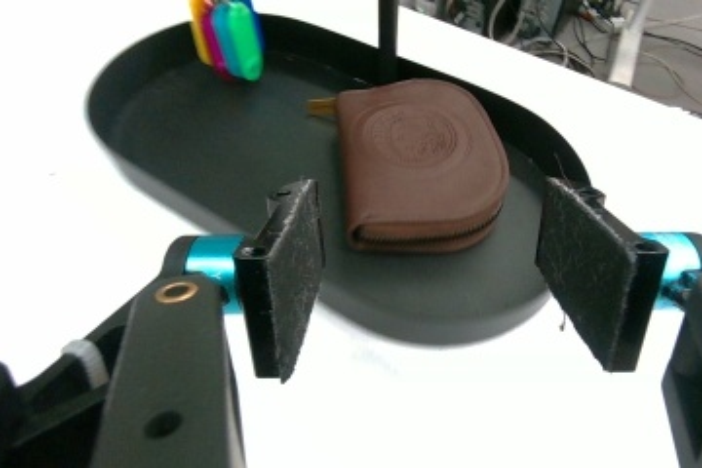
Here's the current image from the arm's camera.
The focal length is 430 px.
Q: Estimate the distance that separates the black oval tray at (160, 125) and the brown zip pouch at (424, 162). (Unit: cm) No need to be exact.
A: 18
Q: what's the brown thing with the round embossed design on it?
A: a zip-up wallet or pouch
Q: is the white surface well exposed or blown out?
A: blown out, very bright
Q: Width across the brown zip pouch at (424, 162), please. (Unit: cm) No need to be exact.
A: 8
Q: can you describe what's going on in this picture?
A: a gripper with two black jaws is held open over a white surface, facing a dark tray with rounded ends. a brown zip-up case sits in the tray, with some colorful plastic pieces near its far end. there's a mess of cables in the background at the top right.
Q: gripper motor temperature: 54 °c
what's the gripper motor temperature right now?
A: 54 °c
